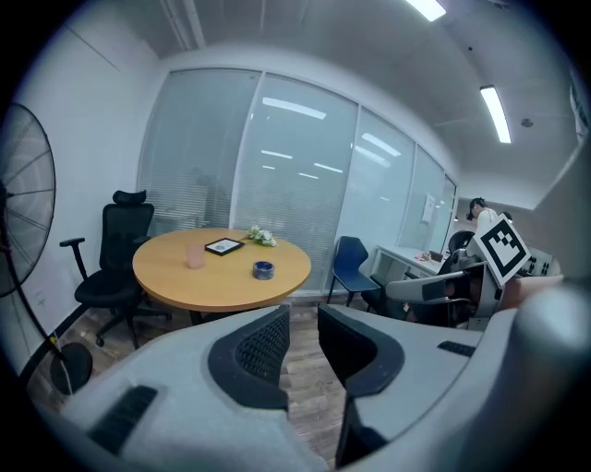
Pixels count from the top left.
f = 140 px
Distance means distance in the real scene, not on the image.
What distance separates the spot at (286, 238) from the spot at (251, 135)?

Roughly 104 centimetres.

How far is the spot at (375, 238) from where the picture was taken?

Roughly 169 centimetres.

camera to the spot at (255, 158) distance pls

Roughly 113 centimetres.

